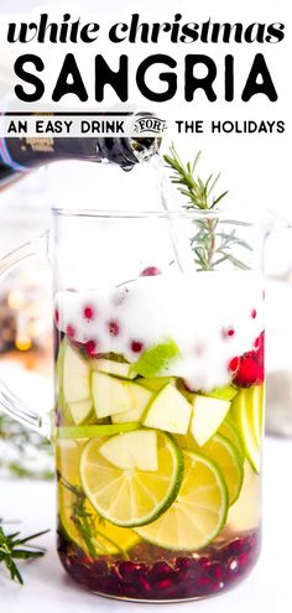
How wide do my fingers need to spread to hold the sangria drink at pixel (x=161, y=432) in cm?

10.3 centimeters

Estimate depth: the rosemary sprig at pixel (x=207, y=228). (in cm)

78.8 centimeters

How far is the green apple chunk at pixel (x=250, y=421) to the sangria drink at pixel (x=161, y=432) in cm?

5.2 centimeters

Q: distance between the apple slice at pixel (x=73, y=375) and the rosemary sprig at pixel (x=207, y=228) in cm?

10.2 centimeters

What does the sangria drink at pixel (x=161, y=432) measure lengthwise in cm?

16.4 centimeters

